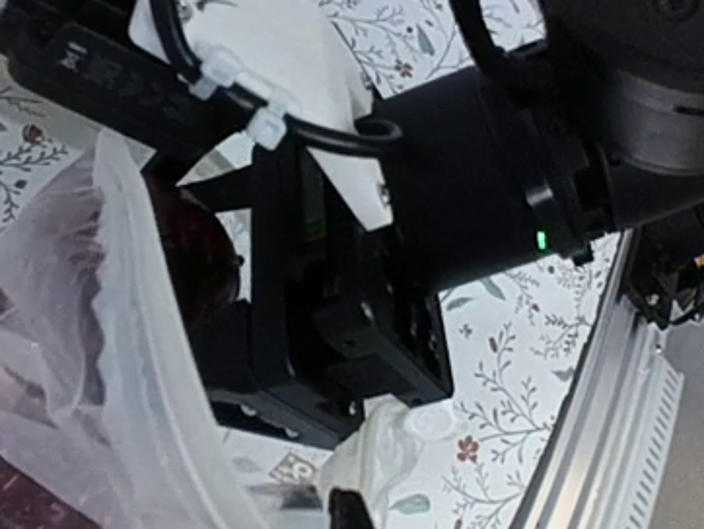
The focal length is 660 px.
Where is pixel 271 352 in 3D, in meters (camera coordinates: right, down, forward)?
(-0.017, 0.019, 0.142)

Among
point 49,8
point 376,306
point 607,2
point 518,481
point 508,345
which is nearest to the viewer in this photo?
point 607,2

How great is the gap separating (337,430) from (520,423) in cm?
30.5

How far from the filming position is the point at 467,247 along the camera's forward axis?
0.16 m

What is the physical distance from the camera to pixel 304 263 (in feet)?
0.49

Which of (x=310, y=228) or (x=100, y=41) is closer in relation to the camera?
(x=100, y=41)

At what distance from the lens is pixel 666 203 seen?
151 mm

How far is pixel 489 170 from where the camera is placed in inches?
6.01

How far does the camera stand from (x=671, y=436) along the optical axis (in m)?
0.54

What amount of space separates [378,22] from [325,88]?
40.8 centimetres

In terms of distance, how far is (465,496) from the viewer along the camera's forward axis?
1.291ft

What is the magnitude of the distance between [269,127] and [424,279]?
0.205 ft

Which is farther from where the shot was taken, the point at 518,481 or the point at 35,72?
the point at 518,481

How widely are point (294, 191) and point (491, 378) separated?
315 millimetres

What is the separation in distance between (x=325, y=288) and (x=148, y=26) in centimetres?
6.8

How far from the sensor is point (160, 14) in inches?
4.32

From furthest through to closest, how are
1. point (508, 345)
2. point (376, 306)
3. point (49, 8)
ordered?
point (508, 345) > point (376, 306) > point (49, 8)

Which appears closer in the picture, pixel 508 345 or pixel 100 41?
pixel 100 41

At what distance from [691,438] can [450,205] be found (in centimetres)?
52.4

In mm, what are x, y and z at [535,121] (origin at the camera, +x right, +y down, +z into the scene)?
(43, -33, 149)

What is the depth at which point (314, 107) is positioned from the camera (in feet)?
0.43

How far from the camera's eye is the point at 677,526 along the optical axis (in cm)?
50.1

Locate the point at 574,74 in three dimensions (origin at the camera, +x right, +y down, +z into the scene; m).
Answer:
(0.037, -0.030, 0.101)
